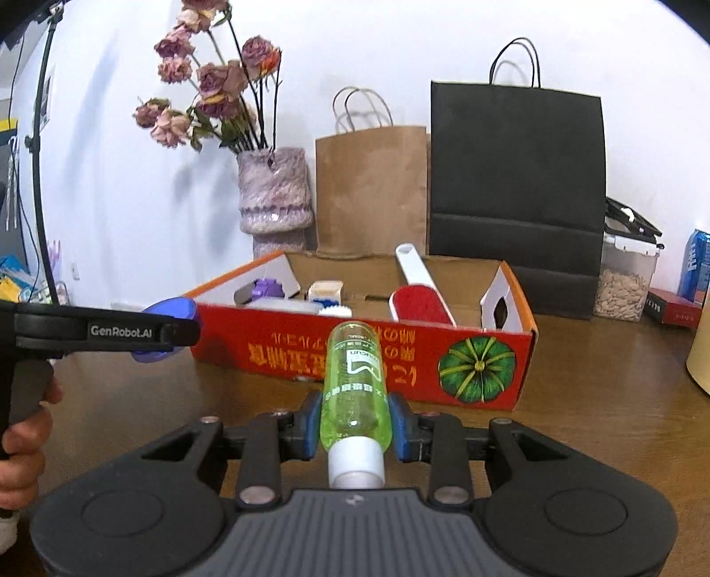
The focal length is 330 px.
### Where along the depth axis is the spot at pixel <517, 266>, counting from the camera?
41.7 centimetres.

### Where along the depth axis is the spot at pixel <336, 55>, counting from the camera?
47.5 centimetres.

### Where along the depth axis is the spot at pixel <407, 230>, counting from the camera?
49.2 centimetres.

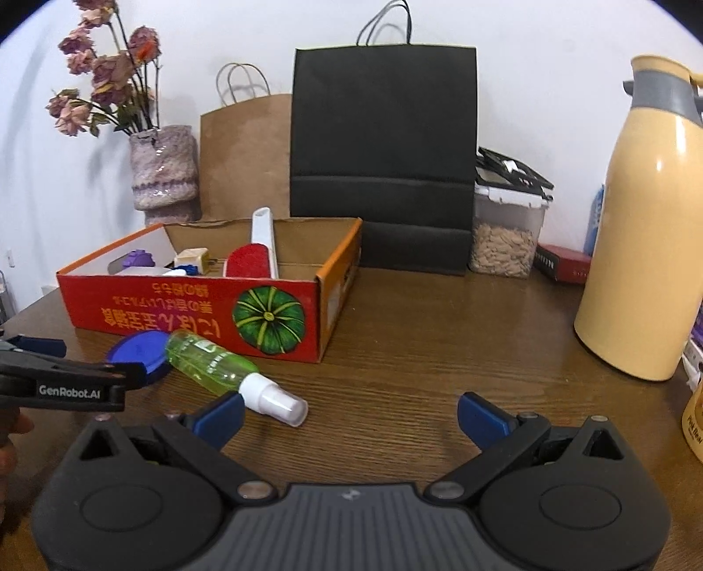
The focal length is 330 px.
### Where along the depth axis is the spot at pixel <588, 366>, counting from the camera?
24.5 centimetres.

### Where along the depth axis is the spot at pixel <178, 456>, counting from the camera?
6.7 centimetres.

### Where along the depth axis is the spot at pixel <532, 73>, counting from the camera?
36.6 centimetres.

